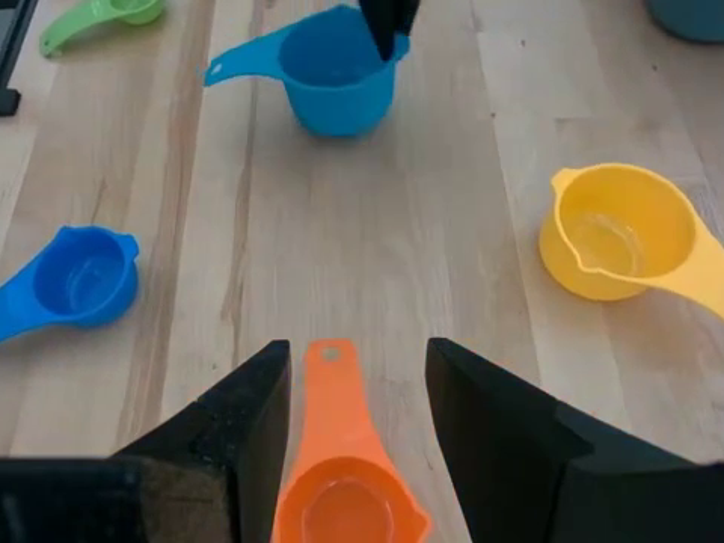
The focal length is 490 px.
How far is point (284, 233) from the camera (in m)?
0.349
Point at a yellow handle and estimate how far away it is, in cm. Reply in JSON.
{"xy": [711, 279], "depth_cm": 26.2}
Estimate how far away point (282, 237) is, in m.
0.348
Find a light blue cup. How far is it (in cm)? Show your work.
Position in the image: (315, 55)
Opposite edges: (261, 38), (393, 96)
Size in the image = √((393 - 261)² + (96 - 38)²) = 144 px
Physical size ≈ 10.0 cm
Depth = focal length × physical size / size in the image = 490 × 10.0 / 144 = 34.0 cm
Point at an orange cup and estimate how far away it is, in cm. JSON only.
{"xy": [346, 503], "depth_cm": 26.5}
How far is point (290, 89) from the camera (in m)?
0.332
